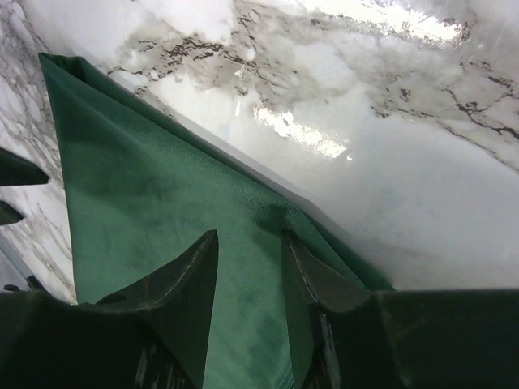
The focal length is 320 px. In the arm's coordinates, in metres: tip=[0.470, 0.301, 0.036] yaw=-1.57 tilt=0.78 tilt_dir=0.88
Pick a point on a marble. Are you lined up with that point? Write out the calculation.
Marble: at (375, 107)
Spot straight below the gripper: (263, 228)
Gap right in the picture ≈ 0.047 m
Gap up in the picture ≈ 0.061 m
Picture right, in the arm's axes = (cos(yaw), sin(yaw)) = (cos(-1.57), sin(-1.57)) = (0.001, -1.000)
Picture up, in the arm's axes = (-sin(yaw), cos(yaw)) = (1.000, 0.001)
Move = gap right × picture right + gap up × picture up = 0.047 × (0.001, -1.000) + 0.061 × (1.000, 0.001) = (0.061, -0.047) m
Goal = tip + move = (0.470, 0.301) + (0.061, -0.047) = (0.531, 0.254) m
Distance to move = √(0.061² + (-0.047)²) = 0.077 m
Lined up (within 0.02 m)? 0.077 ≥ 0.02, so no
